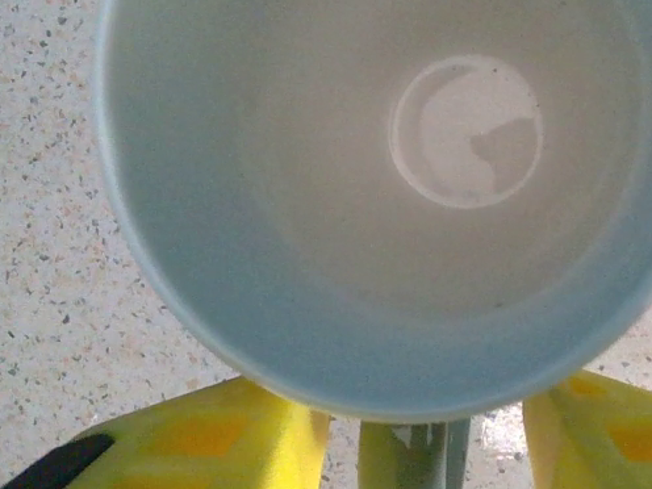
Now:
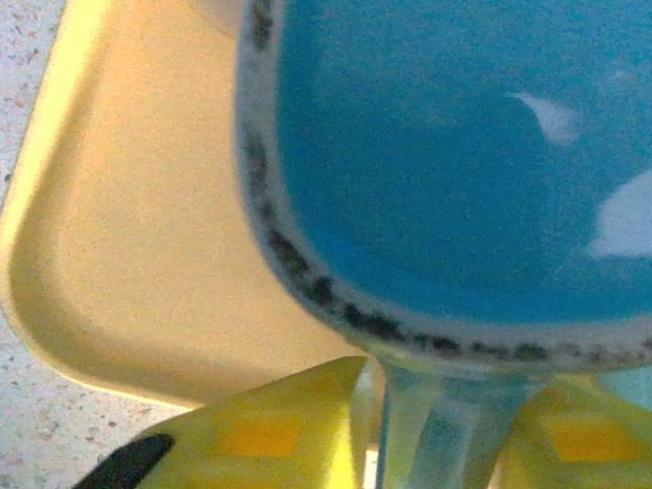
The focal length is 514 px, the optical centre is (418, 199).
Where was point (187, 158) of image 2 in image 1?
out of view
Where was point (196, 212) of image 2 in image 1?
out of view
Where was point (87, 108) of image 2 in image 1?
out of view
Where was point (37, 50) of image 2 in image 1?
out of view
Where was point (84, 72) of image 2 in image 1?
out of view
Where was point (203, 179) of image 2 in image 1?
out of view
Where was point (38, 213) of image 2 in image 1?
out of view
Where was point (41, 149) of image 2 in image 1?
out of view
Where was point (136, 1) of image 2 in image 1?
out of view
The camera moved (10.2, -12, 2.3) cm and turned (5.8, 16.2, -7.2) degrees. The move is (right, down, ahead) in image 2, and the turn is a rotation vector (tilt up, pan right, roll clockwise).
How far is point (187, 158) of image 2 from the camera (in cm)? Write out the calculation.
Same point in image 1: out of view, so can't triangulate
Estimated depth ≈ 14.1 cm
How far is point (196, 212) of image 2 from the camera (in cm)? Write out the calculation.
Same point in image 1: out of view, so can't triangulate
Estimated depth ≈ 14.1 cm
